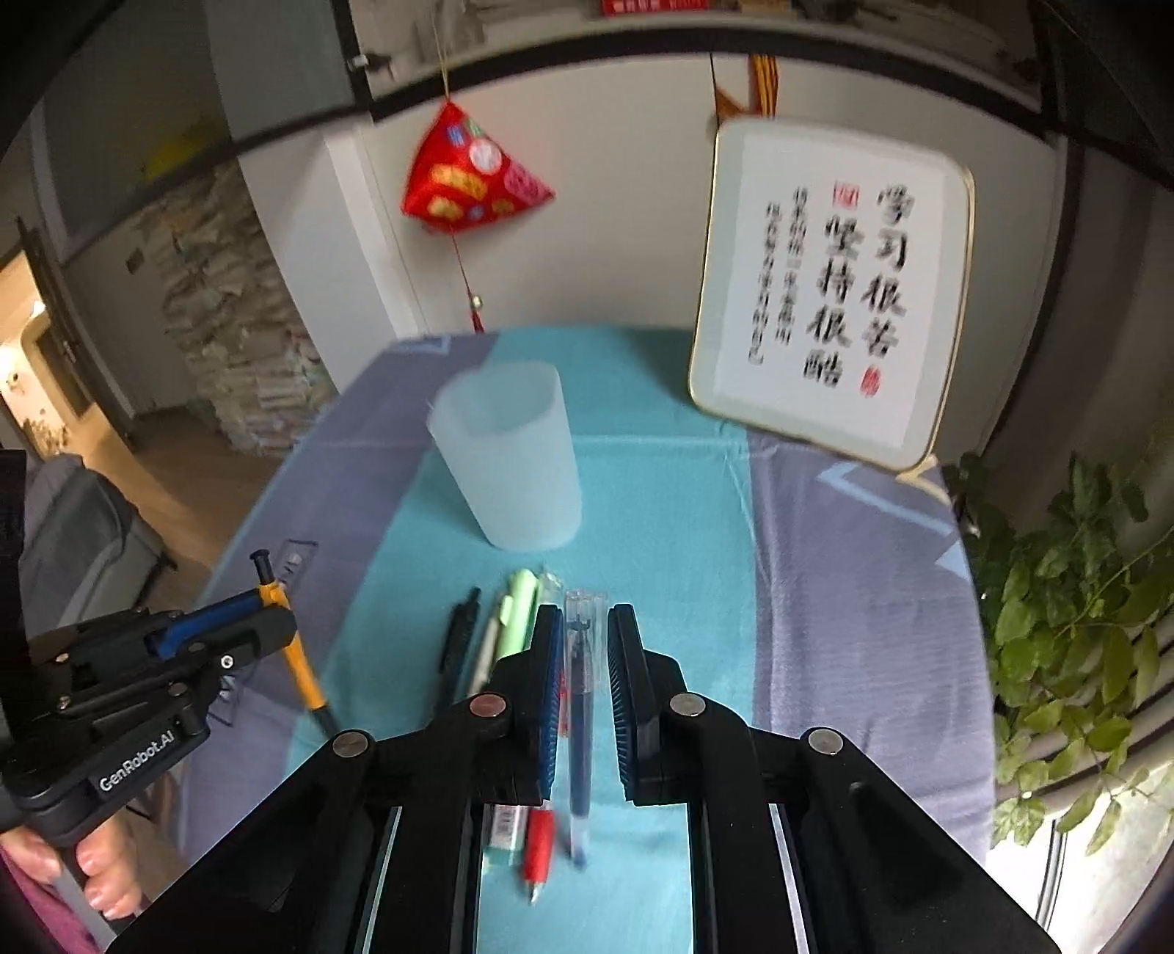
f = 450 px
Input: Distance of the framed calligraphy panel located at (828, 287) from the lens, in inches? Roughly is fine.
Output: 10
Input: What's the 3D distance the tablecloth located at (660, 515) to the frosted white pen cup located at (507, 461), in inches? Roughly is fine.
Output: 4
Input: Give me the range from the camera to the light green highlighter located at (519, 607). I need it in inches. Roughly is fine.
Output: 10
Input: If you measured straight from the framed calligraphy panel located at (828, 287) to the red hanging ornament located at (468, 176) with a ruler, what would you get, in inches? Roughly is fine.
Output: 17
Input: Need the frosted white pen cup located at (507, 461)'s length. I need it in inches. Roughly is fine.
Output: 5
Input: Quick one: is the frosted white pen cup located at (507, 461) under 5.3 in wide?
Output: Yes
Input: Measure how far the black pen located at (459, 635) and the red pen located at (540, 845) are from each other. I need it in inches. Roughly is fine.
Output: 5
